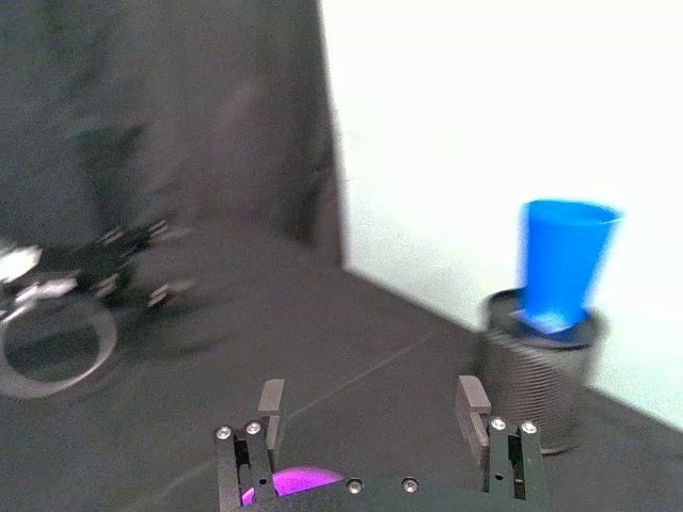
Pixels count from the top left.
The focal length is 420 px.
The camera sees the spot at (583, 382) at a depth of 29.8 cm.
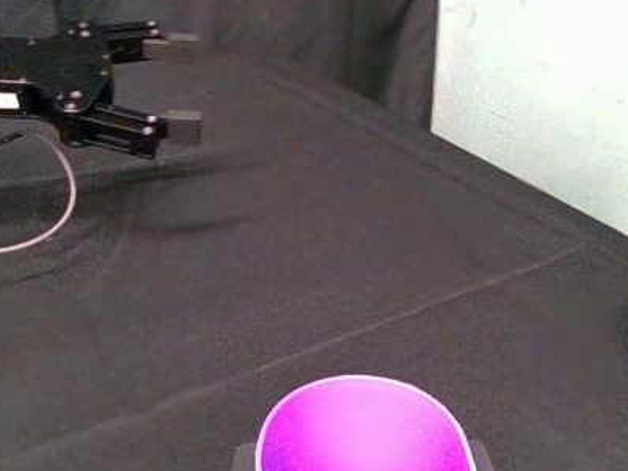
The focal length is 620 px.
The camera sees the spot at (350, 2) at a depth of 87.7 cm.
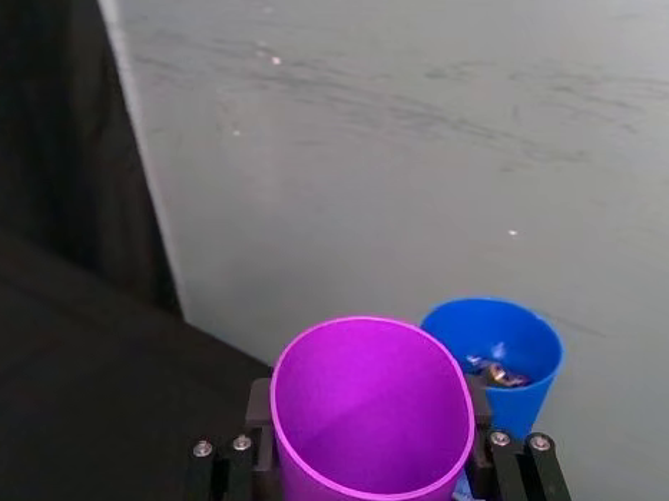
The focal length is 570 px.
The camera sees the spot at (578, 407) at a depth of 65.0 cm.
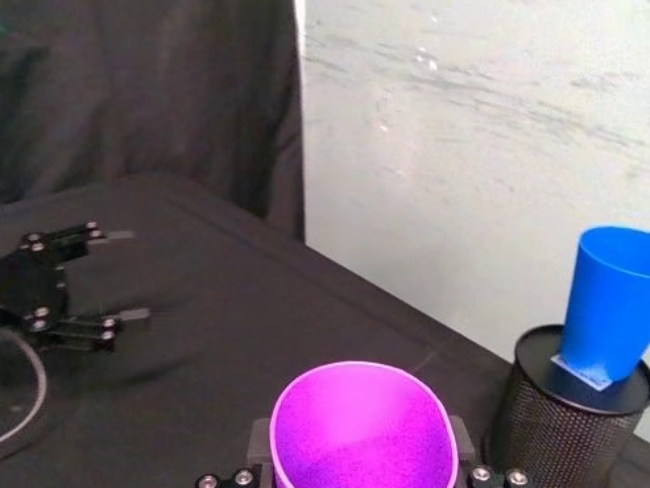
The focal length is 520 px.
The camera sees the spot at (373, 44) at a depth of 83.0 cm.
